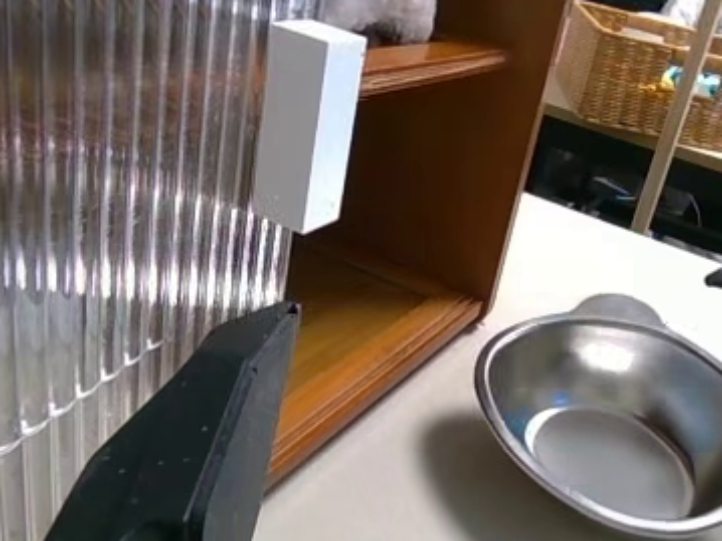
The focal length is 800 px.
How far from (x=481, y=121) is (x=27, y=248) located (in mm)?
302

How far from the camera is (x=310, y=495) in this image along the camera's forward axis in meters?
0.342

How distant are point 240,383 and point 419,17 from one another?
29.0 cm

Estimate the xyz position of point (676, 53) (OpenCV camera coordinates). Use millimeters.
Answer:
(401, -279, 971)

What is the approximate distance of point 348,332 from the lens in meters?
0.427

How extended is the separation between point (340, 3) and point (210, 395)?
25.1 centimetres

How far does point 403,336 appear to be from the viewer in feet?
1.386

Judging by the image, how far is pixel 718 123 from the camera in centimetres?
101.4

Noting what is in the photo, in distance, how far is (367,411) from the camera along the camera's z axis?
39.9cm

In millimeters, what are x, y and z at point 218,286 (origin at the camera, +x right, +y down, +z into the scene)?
(-40, 5, 237)

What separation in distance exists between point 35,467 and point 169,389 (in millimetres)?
131

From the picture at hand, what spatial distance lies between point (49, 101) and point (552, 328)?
0.973 ft

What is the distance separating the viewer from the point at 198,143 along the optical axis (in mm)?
208

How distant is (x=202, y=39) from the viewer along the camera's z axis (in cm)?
19.5

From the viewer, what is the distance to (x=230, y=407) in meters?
0.082

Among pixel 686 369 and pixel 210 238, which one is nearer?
pixel 210 238

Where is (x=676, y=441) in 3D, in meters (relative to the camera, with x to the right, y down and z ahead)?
(0.161, 0.088, 0.384)

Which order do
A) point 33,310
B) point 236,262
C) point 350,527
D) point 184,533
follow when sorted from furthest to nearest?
point 350,527
point 236,262
point 33,310
point 184,533

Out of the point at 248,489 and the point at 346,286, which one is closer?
the point at 248,489

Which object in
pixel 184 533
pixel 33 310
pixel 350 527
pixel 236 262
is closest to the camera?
pixel 184 533

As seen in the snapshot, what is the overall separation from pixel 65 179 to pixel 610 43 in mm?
933

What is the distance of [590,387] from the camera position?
41.1 cm

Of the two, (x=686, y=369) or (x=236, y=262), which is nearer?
(x=236, y=262)
